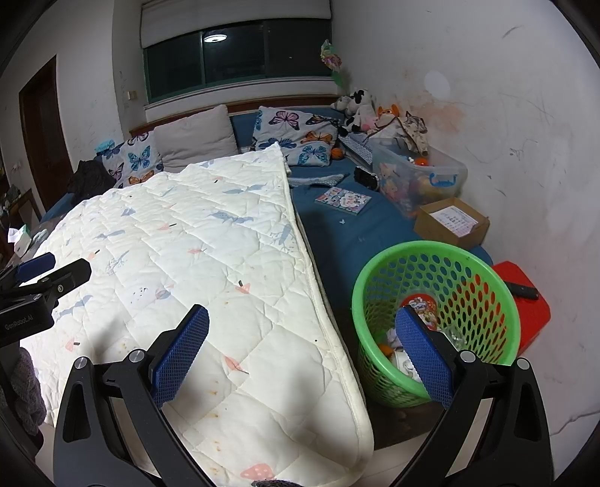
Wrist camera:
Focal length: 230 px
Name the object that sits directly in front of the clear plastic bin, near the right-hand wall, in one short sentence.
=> It is a small brown cardboard box with a white label.
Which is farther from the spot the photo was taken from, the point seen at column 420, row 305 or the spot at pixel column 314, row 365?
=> The point seen at column 420, row 305.
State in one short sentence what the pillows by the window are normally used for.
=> They are normally used to support the head or back while resting.
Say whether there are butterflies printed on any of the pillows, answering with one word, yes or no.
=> Yes
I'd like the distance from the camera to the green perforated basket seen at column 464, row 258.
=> ~33 centimetres.
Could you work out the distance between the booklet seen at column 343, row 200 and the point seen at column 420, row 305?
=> ~72 centimetres.
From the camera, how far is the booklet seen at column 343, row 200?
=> ~101 centimetres.
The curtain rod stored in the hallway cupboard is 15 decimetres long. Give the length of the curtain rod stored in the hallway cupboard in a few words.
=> 15 decimetres
